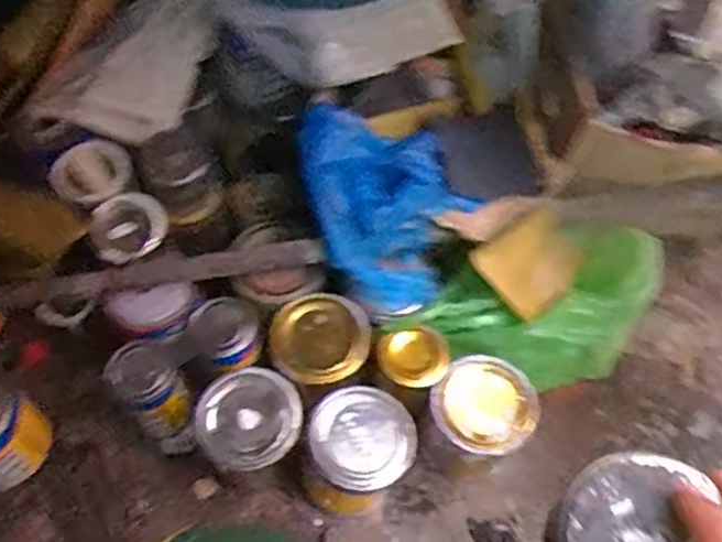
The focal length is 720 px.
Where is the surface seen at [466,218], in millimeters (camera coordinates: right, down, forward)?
(113, -56, 776)

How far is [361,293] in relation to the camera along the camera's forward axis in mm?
777

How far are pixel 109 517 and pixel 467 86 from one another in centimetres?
65.8

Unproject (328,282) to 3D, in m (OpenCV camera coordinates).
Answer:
(-0.035, 0.012, 0.772)

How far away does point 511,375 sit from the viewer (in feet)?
2.449

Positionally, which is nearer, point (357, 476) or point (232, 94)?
point (357, 476)

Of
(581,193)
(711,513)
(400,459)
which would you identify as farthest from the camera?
(581,193)

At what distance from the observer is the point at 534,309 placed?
777 mm

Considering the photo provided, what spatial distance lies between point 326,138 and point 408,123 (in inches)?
6.97

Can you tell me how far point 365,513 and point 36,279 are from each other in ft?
1.438

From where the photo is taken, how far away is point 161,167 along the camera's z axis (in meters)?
0.796

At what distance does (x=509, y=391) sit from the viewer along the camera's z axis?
73.5 centimetres

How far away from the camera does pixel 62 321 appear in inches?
31.62

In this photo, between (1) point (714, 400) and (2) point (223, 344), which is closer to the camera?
(2) point (223, 344)

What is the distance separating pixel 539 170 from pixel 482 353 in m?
0.207

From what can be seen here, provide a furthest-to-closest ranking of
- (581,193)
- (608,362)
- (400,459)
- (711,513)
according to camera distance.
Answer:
(608,362), (581,193), (400,459), (711,513)

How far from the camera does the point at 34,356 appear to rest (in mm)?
820

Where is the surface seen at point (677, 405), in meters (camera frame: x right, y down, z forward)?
(0.384, 0.164, 0.875)

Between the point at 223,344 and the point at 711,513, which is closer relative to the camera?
the point at 711,513

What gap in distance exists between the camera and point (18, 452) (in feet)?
2.509

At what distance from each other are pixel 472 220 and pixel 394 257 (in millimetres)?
93

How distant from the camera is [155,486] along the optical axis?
83.0 cm

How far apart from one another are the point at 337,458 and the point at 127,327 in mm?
290
